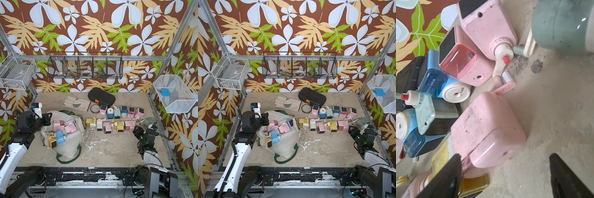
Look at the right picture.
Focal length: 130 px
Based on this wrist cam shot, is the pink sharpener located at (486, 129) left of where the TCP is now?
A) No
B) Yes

B) Yes

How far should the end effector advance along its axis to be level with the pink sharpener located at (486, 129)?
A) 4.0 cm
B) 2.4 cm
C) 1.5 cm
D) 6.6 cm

A) 4.0 cm

